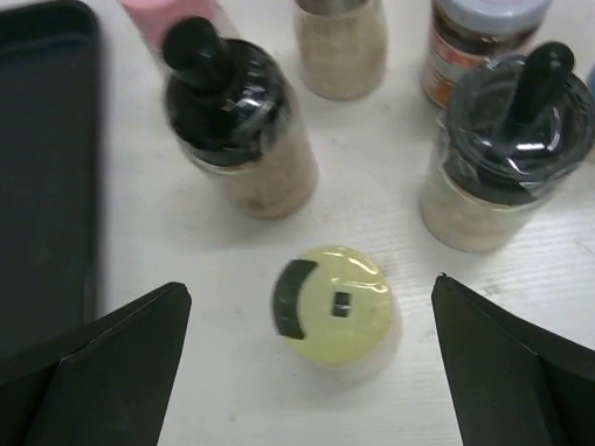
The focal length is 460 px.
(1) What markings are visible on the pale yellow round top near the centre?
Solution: A dark curved band and a small dark square
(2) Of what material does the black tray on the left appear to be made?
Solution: The black tray appears to be made of plastic.
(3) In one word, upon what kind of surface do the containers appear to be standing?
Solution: Table
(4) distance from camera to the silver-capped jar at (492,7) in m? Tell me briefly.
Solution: Maybe 0.219 m.
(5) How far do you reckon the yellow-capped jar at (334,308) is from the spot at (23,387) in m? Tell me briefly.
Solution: approx 0.117 m
